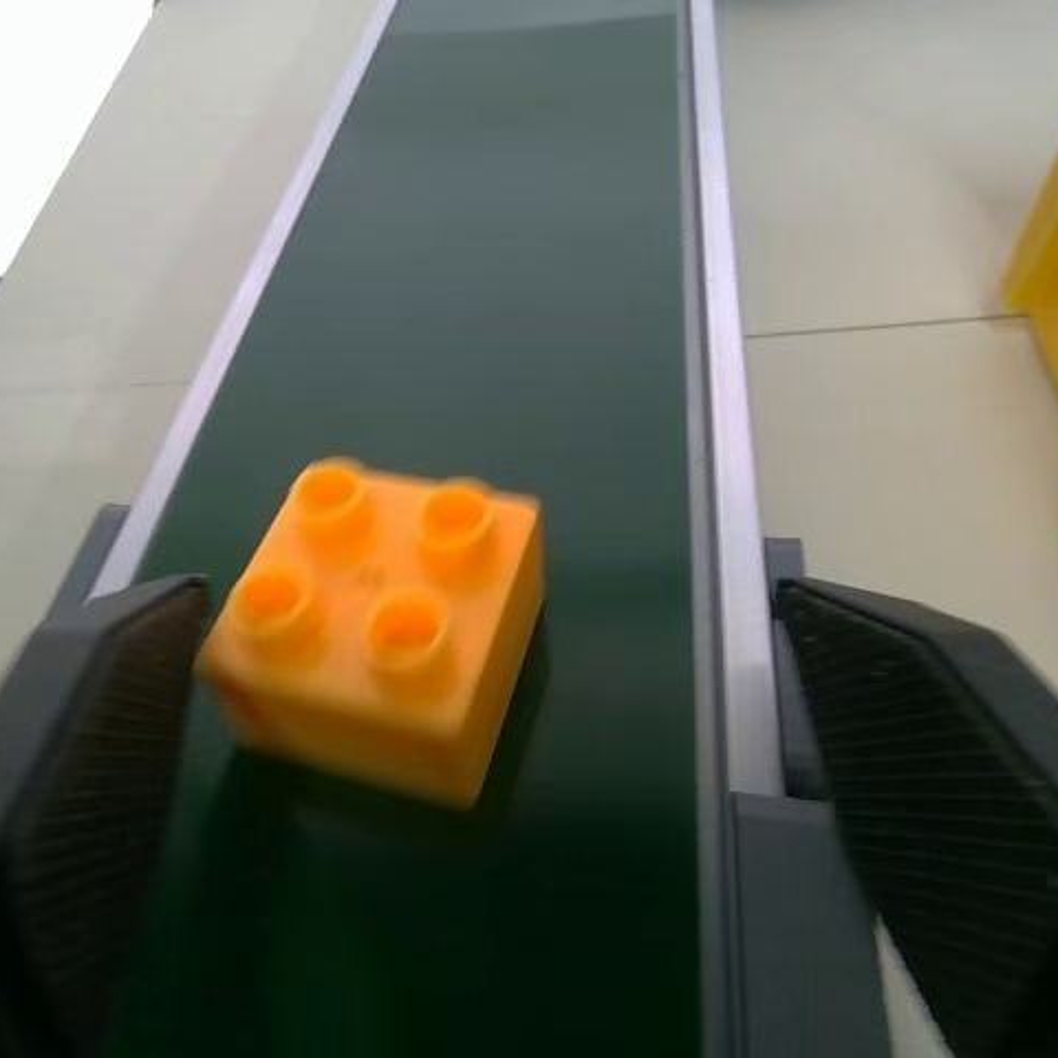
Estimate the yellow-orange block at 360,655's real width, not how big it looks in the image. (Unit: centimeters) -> 3 centimeters
